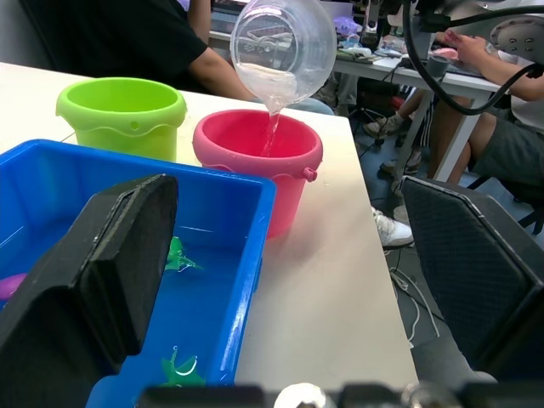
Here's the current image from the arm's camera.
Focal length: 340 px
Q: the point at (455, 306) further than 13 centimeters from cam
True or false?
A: false
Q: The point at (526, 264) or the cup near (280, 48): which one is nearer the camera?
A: the point at (526, 264)
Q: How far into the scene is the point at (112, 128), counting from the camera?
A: 28.3 centimeters
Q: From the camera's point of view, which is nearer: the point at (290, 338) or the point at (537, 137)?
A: the point at (290, 338)
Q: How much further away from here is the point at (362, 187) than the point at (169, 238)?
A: 33.8 centimeters
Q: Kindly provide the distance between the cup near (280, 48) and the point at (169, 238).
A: 25.7 centimeters
